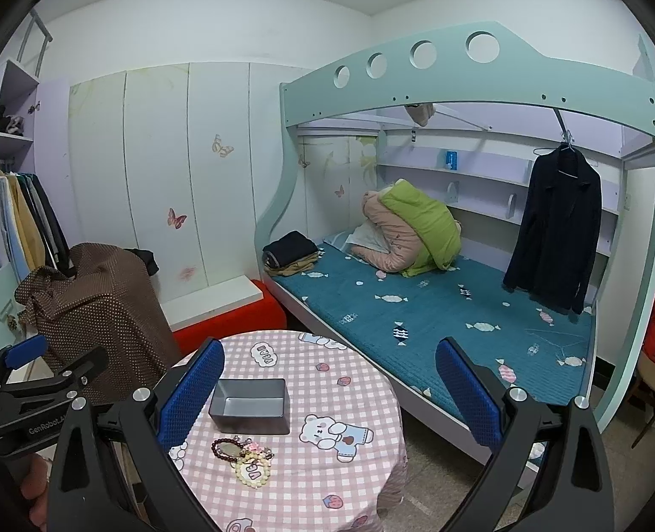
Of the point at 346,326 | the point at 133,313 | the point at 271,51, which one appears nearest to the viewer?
the point at 133,313

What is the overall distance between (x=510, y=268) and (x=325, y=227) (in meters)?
1.358

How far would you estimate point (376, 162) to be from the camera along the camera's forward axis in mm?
2120

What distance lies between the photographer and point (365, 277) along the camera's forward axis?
156.6 cm

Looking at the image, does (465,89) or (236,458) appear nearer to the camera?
(236,458)

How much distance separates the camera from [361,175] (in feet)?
6.788

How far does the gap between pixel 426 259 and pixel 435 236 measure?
0.153 m

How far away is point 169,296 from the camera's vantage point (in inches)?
57.51

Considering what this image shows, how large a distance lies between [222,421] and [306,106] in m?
1.501

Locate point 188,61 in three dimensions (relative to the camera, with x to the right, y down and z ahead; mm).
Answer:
(-827, -1212, 1037)

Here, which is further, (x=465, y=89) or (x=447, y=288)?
(x=447, y=288)

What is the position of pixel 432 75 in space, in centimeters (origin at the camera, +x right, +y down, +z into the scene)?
(35.5, -65.1, 66.9)

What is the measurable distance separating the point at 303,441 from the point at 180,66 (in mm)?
1809

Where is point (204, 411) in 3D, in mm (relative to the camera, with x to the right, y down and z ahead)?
(-266, 312, 457)

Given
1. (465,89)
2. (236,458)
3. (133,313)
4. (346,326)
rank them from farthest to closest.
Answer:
1. (346,326)
2. (133,313)
3. (465,89)
4. (236,458)

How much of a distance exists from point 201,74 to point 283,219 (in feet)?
3.781

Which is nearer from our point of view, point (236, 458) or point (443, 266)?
point (236, 458)

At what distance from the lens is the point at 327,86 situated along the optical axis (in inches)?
43.38

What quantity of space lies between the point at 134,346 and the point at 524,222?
185.6 centimetres

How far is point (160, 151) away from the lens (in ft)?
3.845

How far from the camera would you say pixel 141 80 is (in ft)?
2.990

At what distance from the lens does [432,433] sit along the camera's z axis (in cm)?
98.6

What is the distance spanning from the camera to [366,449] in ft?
1.256
